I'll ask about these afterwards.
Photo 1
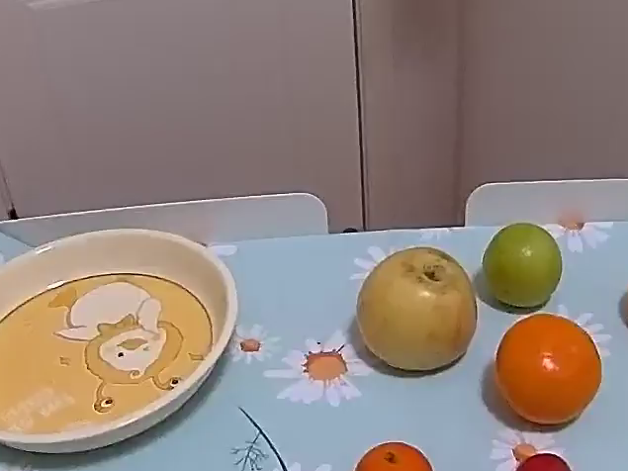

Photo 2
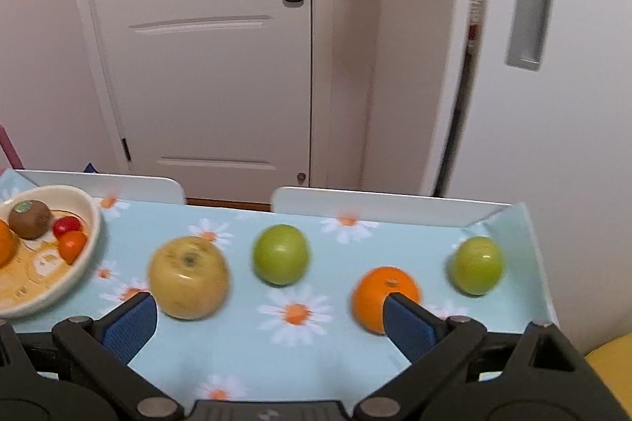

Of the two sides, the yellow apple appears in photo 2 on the left.
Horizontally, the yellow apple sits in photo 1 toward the right.
